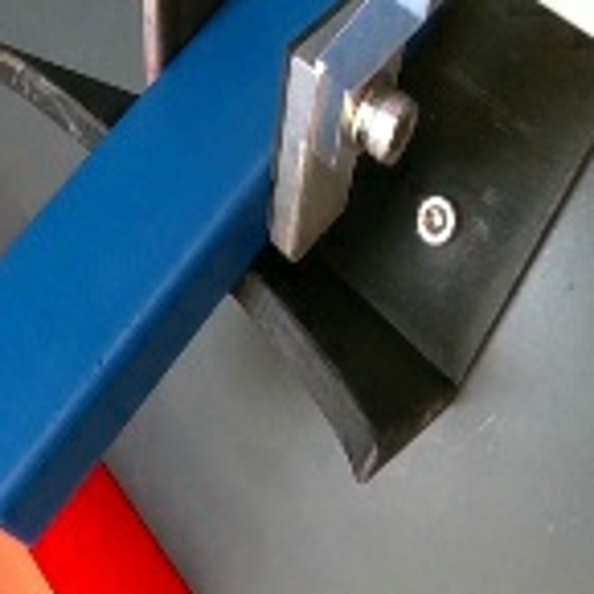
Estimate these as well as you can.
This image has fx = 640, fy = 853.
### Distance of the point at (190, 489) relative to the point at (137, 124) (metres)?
0.110 metres

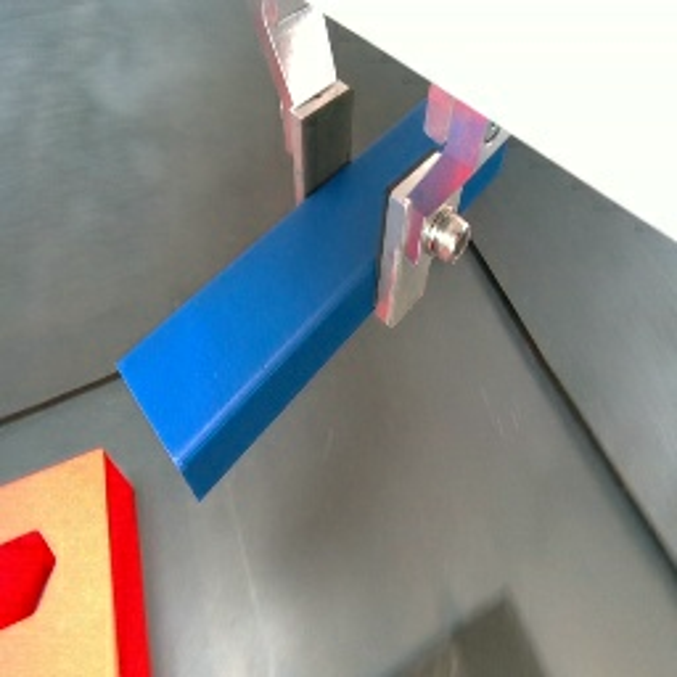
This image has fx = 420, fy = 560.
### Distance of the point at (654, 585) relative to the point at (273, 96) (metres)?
0.358 metres

